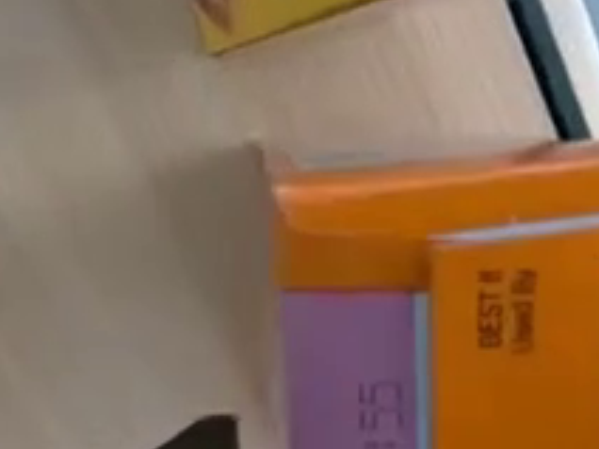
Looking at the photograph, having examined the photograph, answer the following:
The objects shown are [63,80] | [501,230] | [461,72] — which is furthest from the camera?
[461,72]

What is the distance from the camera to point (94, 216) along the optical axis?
0.193 m

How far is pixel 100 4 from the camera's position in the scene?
0.620ft

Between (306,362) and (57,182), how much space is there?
122mm

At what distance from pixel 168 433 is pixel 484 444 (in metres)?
0.133

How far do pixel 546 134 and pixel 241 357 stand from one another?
89 mm

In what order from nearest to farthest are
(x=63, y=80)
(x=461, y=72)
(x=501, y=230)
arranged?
1. (x=501, y=230)
2. (x=63, y=80)
3. (x=461, y=72)

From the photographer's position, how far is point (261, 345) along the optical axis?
0.673 ft

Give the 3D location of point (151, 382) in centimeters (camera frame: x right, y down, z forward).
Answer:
(-3.2, 3.4, 20.0)

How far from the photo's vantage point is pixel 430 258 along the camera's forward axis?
78 millimetres

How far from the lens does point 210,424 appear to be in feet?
0.324

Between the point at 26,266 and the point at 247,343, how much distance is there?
4.9 centimetres

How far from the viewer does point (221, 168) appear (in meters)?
0.199

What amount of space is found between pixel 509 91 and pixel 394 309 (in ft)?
0.475

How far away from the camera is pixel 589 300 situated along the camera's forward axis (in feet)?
0.255

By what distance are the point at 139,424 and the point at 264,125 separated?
7.0 cm

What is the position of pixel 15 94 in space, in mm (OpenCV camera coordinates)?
(-55, -25, 187)

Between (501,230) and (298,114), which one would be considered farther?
(298,114)

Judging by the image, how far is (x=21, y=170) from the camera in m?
0.189

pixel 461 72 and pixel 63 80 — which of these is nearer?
pixel 63 80

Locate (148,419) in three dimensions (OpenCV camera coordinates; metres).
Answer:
(-0.033, 0.043, 0.201)

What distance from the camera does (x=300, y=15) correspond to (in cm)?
12.7

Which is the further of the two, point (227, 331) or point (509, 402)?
point (227, 331)
